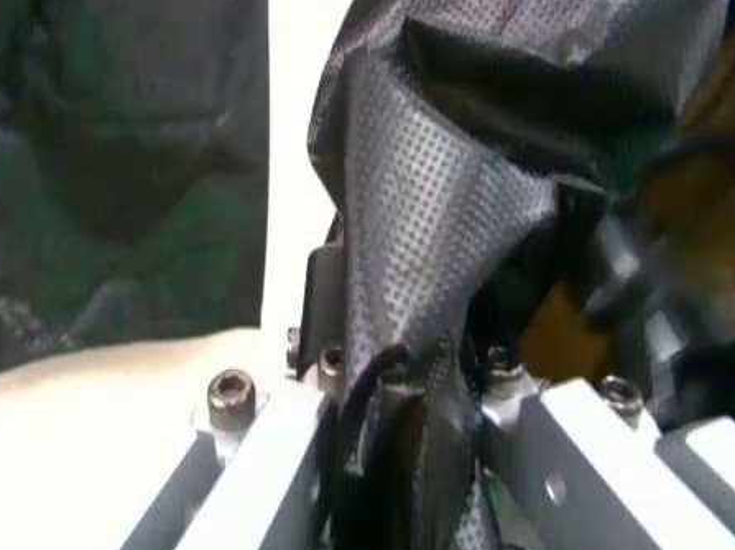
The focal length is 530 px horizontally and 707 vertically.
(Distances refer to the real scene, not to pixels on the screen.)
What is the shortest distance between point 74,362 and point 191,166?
137mm

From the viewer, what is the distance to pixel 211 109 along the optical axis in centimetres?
36.6

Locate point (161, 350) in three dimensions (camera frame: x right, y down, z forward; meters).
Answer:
(-0.162, 0.045, 0.415)

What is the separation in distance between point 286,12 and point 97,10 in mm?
146

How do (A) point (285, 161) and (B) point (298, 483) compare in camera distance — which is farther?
(A) point (285, 161)

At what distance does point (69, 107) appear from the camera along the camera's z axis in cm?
32.0

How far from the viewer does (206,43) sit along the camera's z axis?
0.351m

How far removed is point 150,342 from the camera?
408mm

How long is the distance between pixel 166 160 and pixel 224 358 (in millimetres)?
146

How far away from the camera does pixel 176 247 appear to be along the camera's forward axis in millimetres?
382

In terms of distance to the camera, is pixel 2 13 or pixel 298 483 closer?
pixel 298 483

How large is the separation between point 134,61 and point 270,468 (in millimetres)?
314

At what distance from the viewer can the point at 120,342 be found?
381 millimetres

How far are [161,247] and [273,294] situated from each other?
0.115 m

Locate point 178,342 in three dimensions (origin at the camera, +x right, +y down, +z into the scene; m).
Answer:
(-0.151, 0.040, 0.423)

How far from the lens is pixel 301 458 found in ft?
0.250

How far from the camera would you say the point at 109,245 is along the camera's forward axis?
0.359 metres

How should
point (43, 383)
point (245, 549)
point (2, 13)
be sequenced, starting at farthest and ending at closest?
point (43, 383) → point (2, 13) → point (245, 549)

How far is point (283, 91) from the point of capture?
1.390 feet

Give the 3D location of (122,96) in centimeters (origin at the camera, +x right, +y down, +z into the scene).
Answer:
(-15.8, -8.7, 33.2)

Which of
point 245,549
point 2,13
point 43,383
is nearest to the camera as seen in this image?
point 245,549

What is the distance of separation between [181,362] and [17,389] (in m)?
0.115
